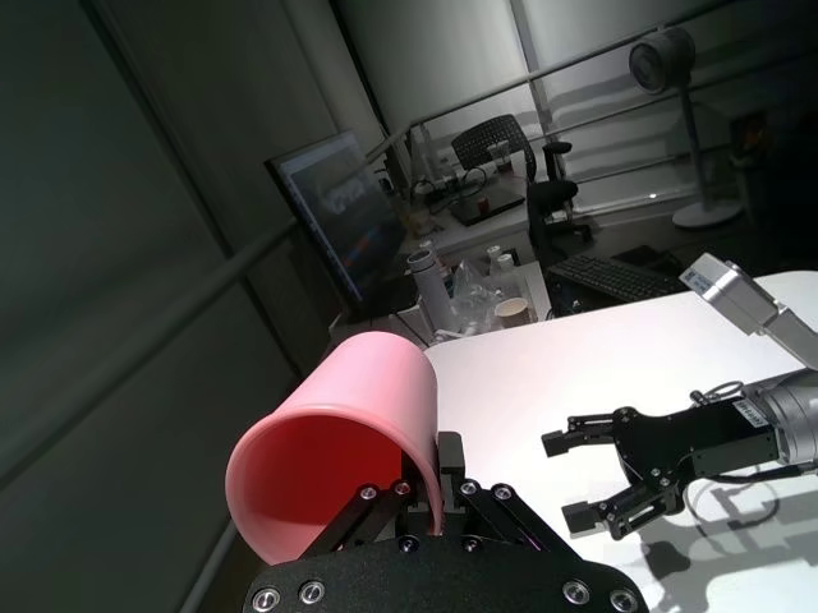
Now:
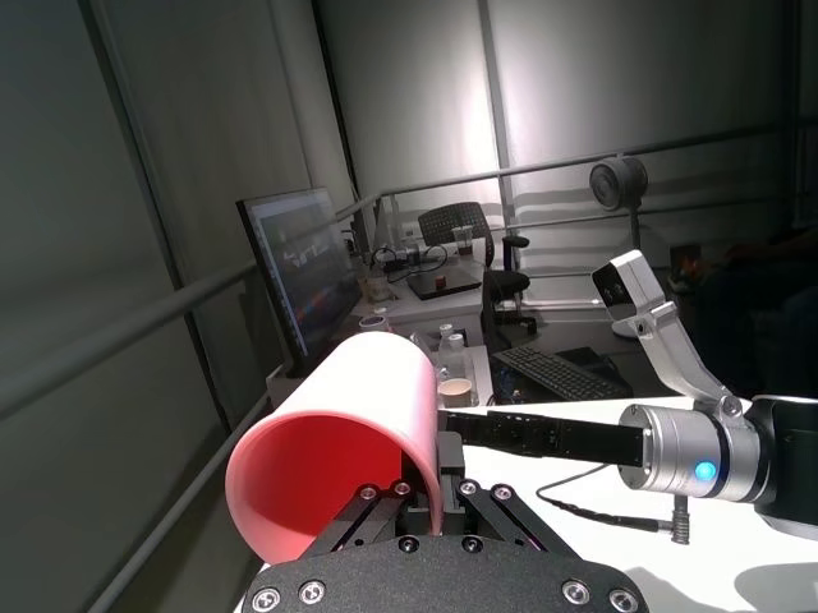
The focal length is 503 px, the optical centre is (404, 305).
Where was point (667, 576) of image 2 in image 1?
hidden
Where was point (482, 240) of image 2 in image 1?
[521, 153]
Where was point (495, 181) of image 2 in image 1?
[526, 88]
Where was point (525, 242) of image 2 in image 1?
[568, 146]
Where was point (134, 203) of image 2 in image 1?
[172, 183]
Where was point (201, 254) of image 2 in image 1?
[244, 220]
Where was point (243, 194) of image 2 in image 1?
[270, 153]
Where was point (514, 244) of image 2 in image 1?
[556, 151]
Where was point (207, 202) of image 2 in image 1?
[240, 168]
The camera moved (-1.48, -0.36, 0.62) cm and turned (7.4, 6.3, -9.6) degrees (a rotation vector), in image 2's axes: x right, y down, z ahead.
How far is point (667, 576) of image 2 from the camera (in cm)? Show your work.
Same point in image 1: hidden, so can't triangulate
Depth by eye: about 46.7 cm
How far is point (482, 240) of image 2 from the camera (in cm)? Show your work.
Same point in image 1: (521, 153)
Lens distortion: small
Corrected for the turn = (521, 153) rotated by (-7.4, -6.3, 9.6) degrees = (479, 240)
Shift in x = 479 - 482 = -3 px, too small to triangulate
Depth by eye: about 296.6 cm
